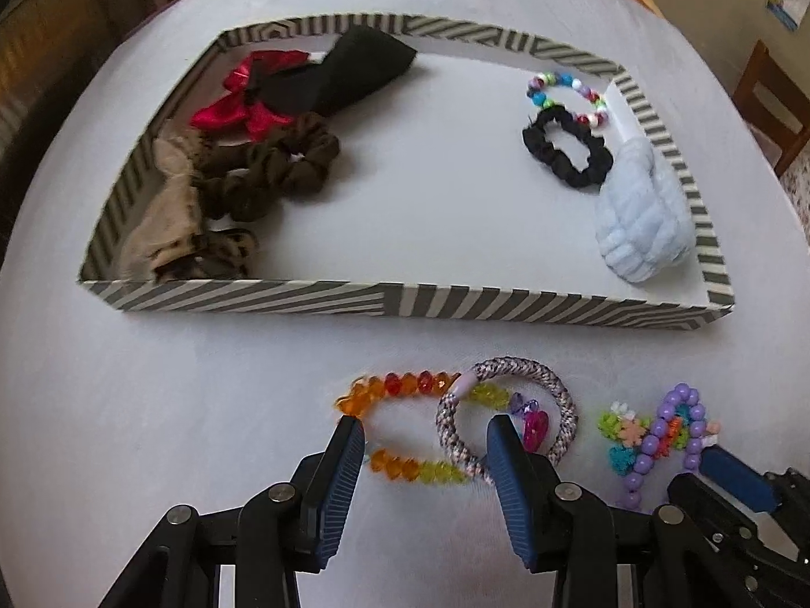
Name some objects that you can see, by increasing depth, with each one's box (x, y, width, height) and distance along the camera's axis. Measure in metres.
beige bow scrunchie: [118, 120, 86, 160]; 0.101 m
striped cardboard box: [79, 13, 655, 316]; 0.122 m
colorful beaded bracelet: [436, 357, 142, 126]; 0.124 m
brown scrunchie: [196, 112, 144, 110]; 0.136 m
colorful beaded bracelet: [334, 371, 214, 113]; 0.137 m
colorful beaded bracelet: [598, 383, 122, 127]; 0.139 m
light blue scrunchie: [595, 136, 100, 147]; 0.139 m
purple beaded bracelet: [622, 383, 85, 127]; 0.142 m
black scrunchie: [522, 104, 91, 85]; 0.183 m
colorful beaded bracelet: [526, 72, 83, 57]; 0.210 m

